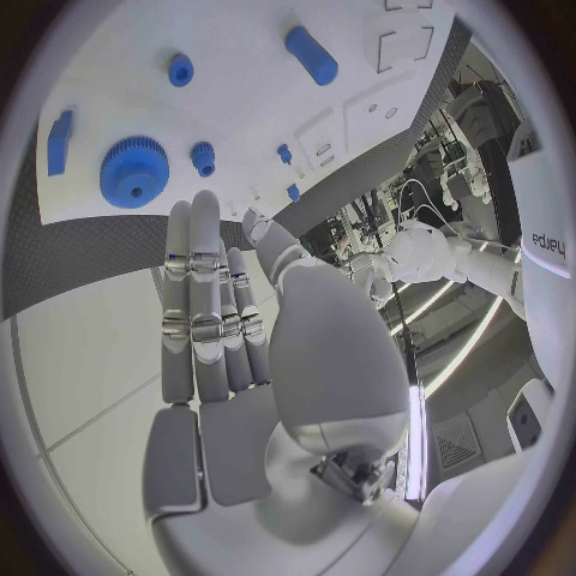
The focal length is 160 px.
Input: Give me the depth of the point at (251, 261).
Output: I'd estimate 129.8 centimetres.
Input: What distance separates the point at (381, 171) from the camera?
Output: About 41.3 centimetres.
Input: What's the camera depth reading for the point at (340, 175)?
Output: It's 33.9 centimetres away.
